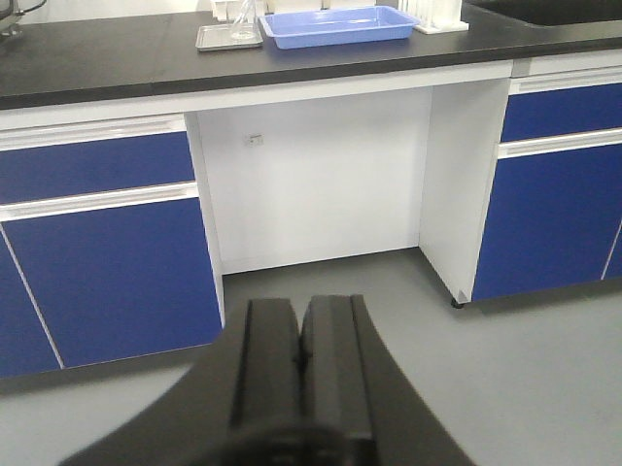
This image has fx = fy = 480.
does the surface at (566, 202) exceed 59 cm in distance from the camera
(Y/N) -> Y
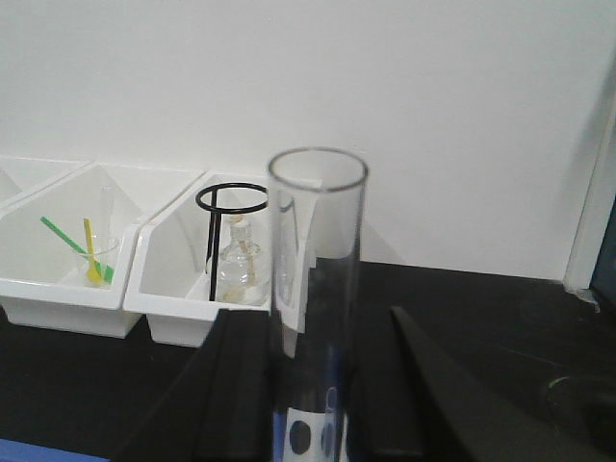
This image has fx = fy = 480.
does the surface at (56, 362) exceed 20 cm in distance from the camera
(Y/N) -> Y
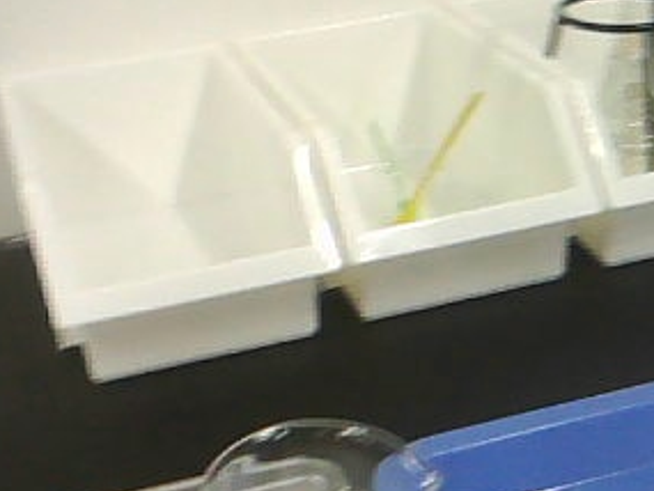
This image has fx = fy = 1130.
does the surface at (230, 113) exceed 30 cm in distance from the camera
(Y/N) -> Y
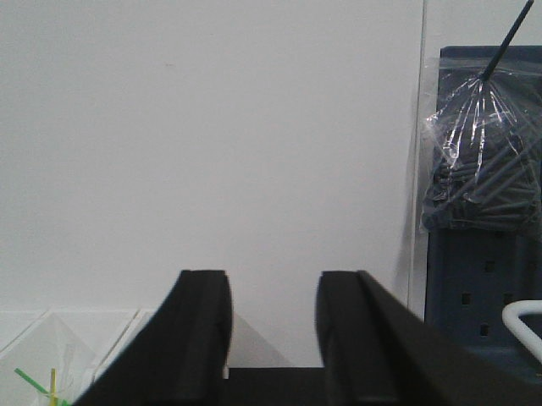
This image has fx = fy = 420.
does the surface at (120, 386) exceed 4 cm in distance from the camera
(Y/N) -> Y
